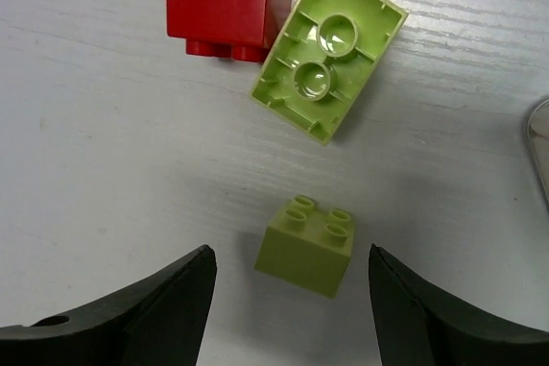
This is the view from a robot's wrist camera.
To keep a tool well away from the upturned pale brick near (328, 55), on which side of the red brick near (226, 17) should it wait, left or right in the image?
left
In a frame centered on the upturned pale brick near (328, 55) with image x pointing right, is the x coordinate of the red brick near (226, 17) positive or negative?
negative
